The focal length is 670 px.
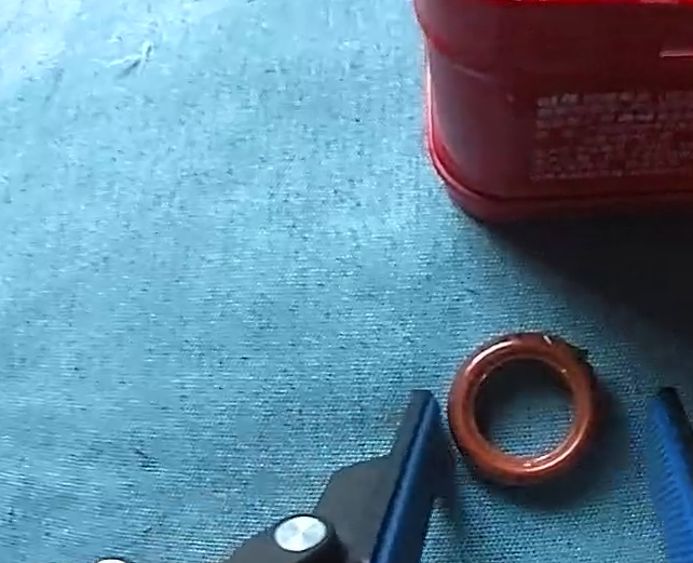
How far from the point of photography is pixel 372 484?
97 mm

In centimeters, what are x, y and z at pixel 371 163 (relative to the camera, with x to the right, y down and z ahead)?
(0.5, -2.7, 15.1)

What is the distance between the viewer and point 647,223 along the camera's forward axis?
0.131 m

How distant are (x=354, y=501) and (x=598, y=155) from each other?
71 mm

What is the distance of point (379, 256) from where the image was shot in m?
0.142

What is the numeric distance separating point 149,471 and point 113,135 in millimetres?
86

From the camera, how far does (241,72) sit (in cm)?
16.6

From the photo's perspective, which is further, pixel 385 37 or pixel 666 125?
pixel 385 37

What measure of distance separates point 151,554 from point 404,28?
139 millimetres

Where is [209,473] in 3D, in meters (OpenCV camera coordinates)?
(-0.031, 0.040, 0.137)

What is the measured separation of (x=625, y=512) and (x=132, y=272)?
0.121 meters

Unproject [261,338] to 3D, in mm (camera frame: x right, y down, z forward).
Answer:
(-19, 12, 142)

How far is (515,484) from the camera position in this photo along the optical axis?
0.122 meters

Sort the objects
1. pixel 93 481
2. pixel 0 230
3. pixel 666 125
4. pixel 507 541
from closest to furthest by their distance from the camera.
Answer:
pixel 666 125 → pixel 507 541 → pixel 93 481 → pixel 0 230

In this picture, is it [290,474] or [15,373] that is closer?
[290,474]

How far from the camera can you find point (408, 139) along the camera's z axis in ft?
0.493

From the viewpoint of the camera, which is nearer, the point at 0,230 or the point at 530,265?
the point at 530,265

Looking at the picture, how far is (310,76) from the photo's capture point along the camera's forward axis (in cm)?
16.1

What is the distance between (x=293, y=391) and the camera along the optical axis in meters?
0.138

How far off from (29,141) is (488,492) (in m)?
0.155

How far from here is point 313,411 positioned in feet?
0.445

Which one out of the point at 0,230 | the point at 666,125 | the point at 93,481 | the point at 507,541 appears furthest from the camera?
the point at 0,230
